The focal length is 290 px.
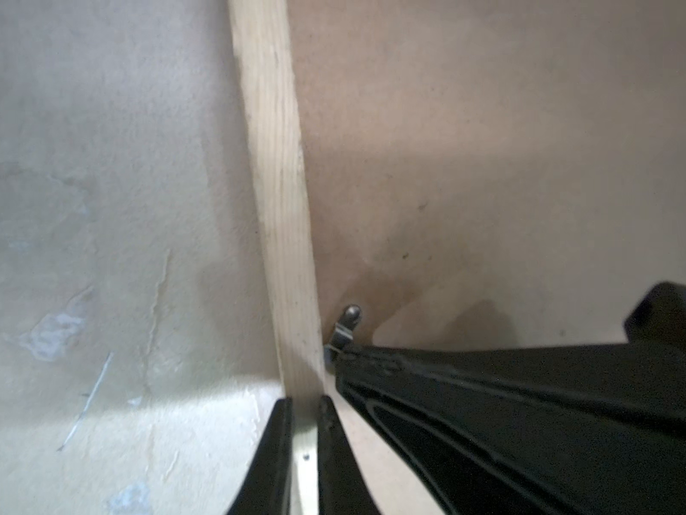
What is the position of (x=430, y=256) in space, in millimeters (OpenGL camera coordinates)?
(32, 1, -114)

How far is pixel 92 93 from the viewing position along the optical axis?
0.072 metres

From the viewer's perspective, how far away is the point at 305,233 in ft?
0.276

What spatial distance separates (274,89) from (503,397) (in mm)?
90

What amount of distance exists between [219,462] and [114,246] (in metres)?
0.089

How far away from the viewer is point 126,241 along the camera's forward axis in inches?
3.29

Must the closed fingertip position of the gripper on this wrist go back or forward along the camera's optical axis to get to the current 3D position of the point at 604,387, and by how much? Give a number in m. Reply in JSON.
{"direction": "back", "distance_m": 0.025}

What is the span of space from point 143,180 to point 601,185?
17.4 centimetres

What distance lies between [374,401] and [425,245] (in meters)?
0.054

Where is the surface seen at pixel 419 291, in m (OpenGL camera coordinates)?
(0.028, -0.012, -0.115)

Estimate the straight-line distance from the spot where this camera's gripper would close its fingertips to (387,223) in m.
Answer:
0.067

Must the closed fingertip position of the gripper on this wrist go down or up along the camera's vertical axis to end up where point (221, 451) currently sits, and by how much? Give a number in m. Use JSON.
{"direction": "down", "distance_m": 0.024}

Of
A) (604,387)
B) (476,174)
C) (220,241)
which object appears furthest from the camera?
(476,174)

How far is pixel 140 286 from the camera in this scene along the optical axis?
0.088 meters

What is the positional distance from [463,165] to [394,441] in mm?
91

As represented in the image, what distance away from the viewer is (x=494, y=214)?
0.120 meters

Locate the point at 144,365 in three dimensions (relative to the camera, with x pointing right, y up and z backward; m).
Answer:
(-0.070, -0.036, -0.094)

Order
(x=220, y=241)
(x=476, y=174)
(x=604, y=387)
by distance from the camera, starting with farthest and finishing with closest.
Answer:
(x=476, y=174) > (x=220, y=241) > (x=604, y=387)

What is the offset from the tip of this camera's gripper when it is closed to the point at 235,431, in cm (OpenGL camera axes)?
(-2.9, -1.6, -1.7)

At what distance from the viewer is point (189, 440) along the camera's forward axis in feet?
0.347

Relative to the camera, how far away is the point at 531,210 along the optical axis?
0.125 meters

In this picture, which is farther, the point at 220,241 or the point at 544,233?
the point at 544,233

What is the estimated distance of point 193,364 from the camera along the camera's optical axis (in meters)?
0.099

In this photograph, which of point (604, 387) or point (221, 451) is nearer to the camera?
point (604, 387)

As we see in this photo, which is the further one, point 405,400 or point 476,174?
point 476,174

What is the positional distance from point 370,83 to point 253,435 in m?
0.129

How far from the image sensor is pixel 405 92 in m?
0.096
